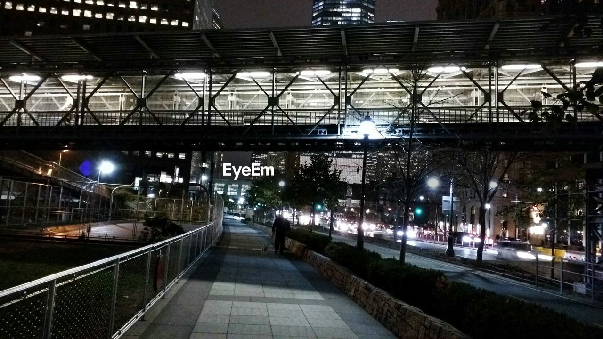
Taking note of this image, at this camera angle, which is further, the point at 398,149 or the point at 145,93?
the point at 145,93

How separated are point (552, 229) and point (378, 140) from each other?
11.6 meters

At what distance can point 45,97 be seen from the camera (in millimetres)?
33219

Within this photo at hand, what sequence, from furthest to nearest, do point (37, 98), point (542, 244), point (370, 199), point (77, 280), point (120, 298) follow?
point (370, 199) → point (542, 244) → point (37, 98) → point (120, 298) → point (77, 280)

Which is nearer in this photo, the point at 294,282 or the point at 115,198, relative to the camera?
the point at 294,282

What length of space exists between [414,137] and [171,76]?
14.3m

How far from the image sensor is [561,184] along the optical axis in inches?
930

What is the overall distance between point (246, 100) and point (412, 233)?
1494 inches

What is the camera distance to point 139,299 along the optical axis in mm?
8148

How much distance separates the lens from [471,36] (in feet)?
68.1

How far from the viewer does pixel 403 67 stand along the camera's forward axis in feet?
70.5

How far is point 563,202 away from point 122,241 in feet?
72.6

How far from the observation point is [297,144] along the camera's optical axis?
25.4m

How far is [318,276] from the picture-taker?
49.3 feet

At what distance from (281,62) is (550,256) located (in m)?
16.2

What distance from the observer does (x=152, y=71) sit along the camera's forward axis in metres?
25.0

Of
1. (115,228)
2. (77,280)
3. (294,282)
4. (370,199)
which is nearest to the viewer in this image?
(77,280)

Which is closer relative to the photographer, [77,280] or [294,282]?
[77,280]

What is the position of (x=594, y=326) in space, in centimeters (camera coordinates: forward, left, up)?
(572, -375, -201)

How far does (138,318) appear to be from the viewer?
7363 millimetres

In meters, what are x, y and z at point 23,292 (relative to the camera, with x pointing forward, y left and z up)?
(3.72, 2.31, -1.02)

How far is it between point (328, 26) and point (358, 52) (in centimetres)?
250

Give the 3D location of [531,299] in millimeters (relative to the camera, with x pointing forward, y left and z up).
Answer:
(13953, -7154, -4043)
